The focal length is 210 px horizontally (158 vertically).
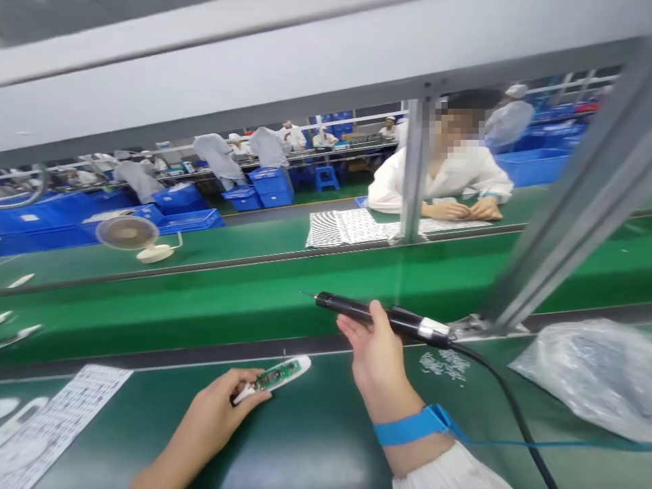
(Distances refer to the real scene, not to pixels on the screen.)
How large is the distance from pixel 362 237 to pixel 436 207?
28.5cm

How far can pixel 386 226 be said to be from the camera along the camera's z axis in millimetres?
767

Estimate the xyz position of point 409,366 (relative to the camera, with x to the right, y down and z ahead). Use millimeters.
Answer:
(132, 255, 339)

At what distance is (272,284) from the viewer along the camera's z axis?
56.2cm

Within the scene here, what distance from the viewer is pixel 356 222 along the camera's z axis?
2.697 ft

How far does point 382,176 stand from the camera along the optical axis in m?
0.88

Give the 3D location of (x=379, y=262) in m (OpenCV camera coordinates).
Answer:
(0.149, 0.068, 0.596)

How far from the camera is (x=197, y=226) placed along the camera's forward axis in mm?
2139

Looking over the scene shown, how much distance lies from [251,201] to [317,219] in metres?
2.86

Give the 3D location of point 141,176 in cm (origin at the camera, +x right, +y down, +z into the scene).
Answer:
(-326.4, -160.6, 357.5)

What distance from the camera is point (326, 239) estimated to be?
72.2 centimetres

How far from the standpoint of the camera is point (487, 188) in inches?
31.47

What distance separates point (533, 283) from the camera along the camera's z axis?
0.827 feet

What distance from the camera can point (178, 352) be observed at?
0.43 meters
